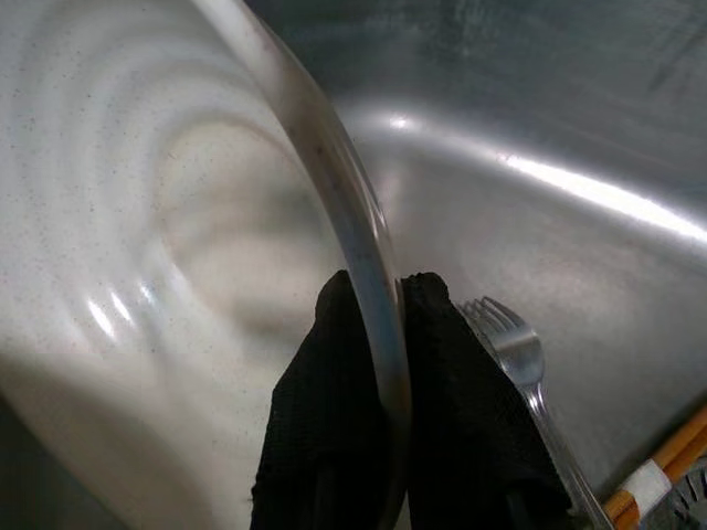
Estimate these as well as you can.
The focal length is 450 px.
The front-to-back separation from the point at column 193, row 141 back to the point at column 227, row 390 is 0.028 m.
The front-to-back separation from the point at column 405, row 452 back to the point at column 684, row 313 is 0.193 m.
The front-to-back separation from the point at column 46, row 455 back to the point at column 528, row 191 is 0.130 m.
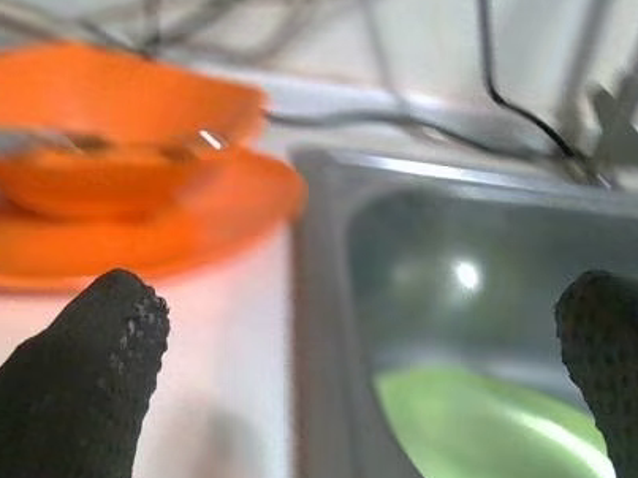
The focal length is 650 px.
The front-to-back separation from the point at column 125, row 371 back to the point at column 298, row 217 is 0.313 m.
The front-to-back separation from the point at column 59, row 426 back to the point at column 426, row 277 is 0.437 m.
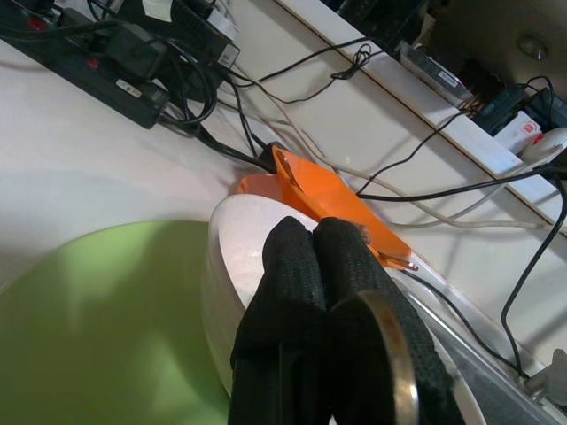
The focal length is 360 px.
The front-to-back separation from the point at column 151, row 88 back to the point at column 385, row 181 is 0.193 m.
